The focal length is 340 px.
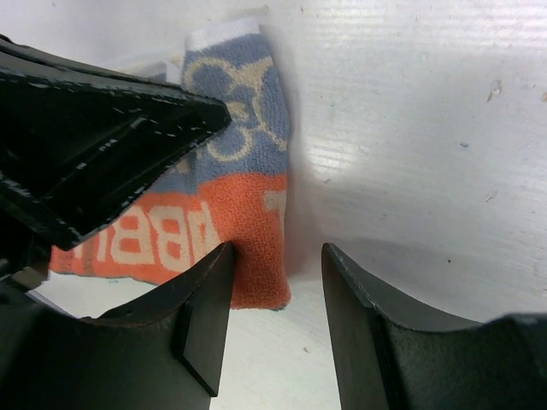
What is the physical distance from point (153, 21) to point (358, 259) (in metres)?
0.16

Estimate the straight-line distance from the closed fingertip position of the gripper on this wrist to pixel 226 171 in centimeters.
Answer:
4.2

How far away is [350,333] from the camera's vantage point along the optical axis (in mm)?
90

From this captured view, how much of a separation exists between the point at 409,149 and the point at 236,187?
0.245 feet

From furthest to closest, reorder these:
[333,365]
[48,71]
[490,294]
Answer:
[333,365], [490,294], [48,71]

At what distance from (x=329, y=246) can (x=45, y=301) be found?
383mm

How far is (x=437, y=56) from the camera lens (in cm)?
11.9

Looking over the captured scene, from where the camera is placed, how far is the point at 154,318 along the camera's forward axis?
2.62 inches

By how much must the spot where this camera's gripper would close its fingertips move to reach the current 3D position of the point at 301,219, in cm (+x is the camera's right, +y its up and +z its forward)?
(1.2, 1.3, 2.1)

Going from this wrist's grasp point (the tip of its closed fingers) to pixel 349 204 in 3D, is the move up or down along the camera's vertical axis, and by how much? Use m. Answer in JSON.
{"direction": "up", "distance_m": 0.021}

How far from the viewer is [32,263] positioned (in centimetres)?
11.8

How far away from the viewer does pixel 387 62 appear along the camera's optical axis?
0.419ft

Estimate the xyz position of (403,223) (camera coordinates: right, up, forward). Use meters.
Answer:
(0.053, -0.006, 0.145)

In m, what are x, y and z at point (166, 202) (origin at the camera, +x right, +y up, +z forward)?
(-0.065, 0.005, 0.191)

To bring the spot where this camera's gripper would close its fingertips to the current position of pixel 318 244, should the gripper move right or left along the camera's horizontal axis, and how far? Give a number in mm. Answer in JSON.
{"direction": "right", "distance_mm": 21}

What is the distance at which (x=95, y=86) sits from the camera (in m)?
0.12

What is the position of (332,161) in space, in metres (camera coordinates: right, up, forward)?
(0.024, 0.022, 0.152)

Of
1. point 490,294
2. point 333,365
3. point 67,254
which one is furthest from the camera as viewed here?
point 67,254

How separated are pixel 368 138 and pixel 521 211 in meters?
0.06

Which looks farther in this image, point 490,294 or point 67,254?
point 67,254

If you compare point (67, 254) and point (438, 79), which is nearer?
point (438, 79)

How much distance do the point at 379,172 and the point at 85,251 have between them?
0.674ft

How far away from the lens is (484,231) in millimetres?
130

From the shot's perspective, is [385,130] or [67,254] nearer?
[385,130]

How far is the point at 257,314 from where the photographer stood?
21.1 centimetres

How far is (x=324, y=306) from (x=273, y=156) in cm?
8.6

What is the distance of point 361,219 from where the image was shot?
15.4cm
